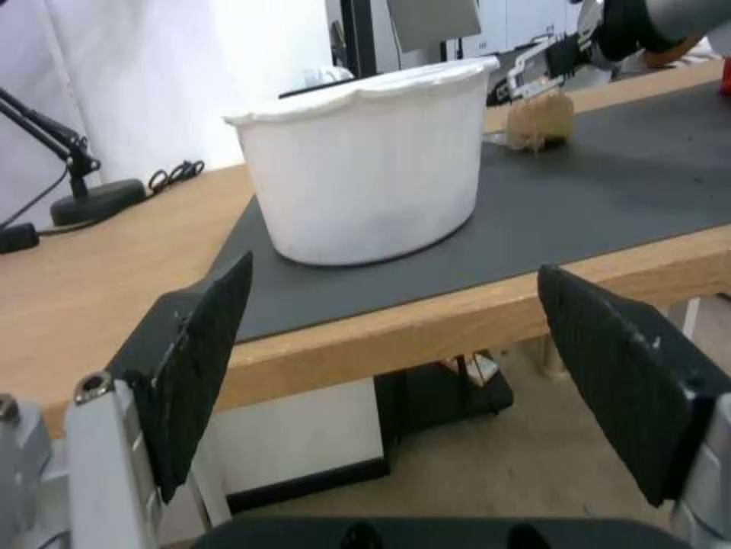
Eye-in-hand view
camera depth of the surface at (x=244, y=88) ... 0.806 metres
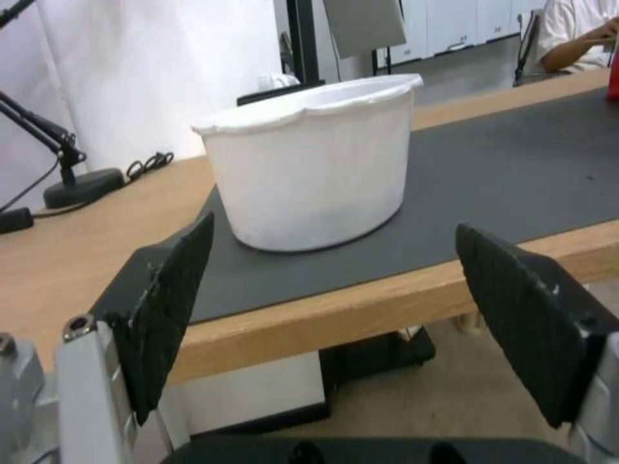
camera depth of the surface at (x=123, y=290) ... 0.086 metres
